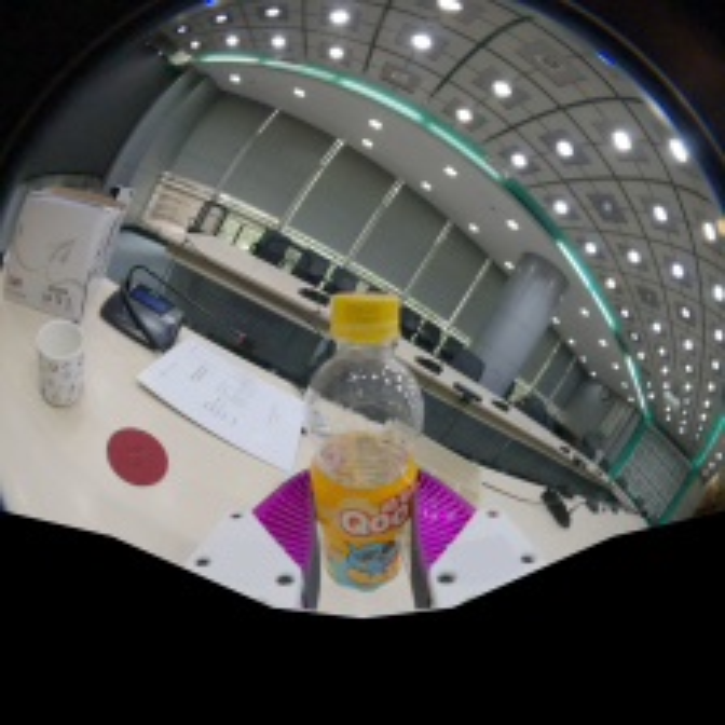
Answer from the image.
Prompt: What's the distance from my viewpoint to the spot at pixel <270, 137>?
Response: 3.57 m.

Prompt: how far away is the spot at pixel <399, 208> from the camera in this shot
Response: 4.86 m.

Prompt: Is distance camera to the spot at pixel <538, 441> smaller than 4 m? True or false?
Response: True.

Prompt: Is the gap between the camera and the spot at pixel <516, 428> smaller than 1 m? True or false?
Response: False.

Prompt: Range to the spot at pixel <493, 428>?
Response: 2.29 m.

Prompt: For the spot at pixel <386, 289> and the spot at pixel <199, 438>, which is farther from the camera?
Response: The spot at pixel <386, 289>.

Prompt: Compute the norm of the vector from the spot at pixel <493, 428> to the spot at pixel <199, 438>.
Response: 2.45 m.

